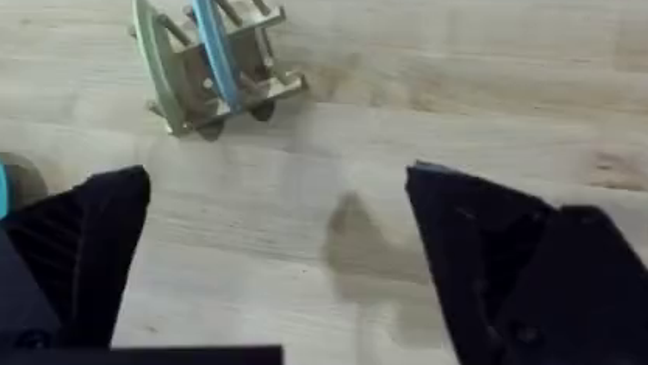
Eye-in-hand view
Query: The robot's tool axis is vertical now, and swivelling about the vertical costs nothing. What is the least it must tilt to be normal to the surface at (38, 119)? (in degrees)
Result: 0
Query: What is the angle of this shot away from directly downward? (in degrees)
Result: 10
